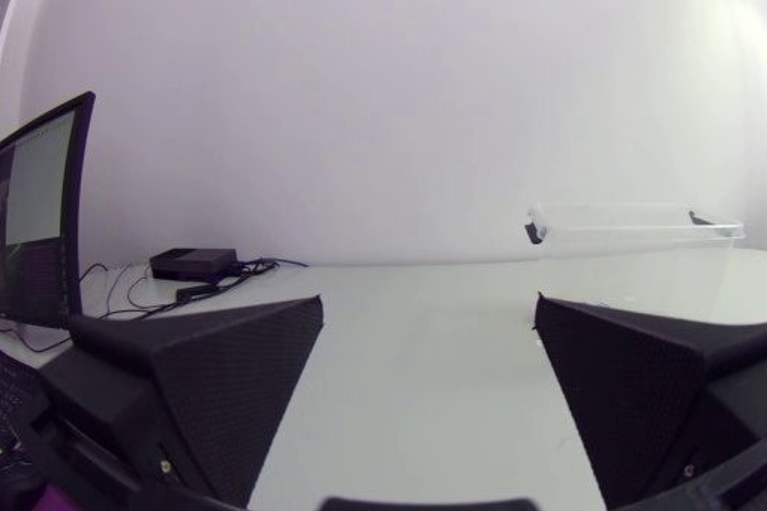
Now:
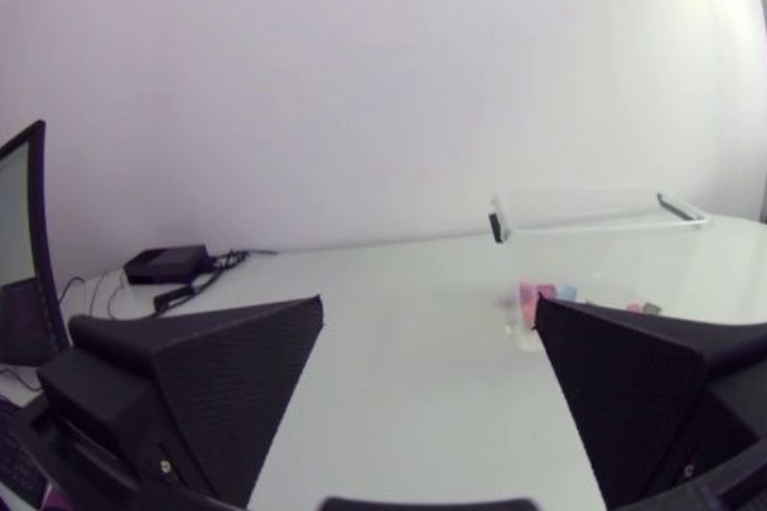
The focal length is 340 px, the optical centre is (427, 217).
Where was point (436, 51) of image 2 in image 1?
[477, 76]
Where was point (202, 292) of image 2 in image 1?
[226, 292]
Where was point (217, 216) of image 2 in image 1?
[251, 223]
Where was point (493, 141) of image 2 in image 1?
[530, 167]
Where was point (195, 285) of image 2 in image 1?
[220, 285]
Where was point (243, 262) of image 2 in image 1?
[272, 271]
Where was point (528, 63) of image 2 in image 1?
[565, 92]
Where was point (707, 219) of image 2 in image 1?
[738, 233]
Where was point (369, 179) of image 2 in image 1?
[406, 197]
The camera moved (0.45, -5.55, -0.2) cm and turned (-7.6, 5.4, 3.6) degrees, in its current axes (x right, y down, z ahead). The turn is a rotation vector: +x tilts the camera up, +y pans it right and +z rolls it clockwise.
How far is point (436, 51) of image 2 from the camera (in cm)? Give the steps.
Same point in image 1: (477, 76)
Lens distortion: too large to triangulate
Depth ≈ 67.7 cm
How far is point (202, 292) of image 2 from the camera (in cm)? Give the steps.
Same point in image 1: (226, 292)
Lens distortion: too large to triangulate
Depth ≈ 60.7 cm
